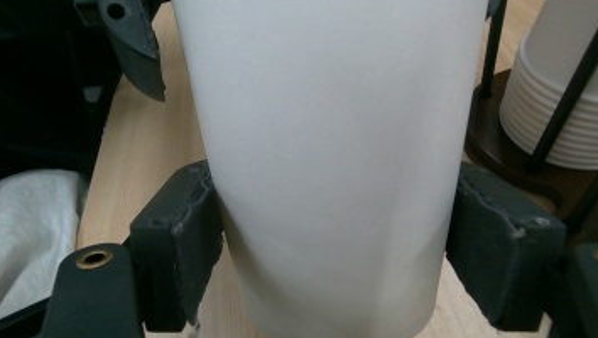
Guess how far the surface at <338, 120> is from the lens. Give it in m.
0.061
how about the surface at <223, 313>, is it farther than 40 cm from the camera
Nope
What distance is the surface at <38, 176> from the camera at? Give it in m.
0.286
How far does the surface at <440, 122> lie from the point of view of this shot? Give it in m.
0.066
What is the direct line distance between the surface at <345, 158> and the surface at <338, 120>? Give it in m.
0.007
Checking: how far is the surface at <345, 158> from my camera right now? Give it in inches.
2.5
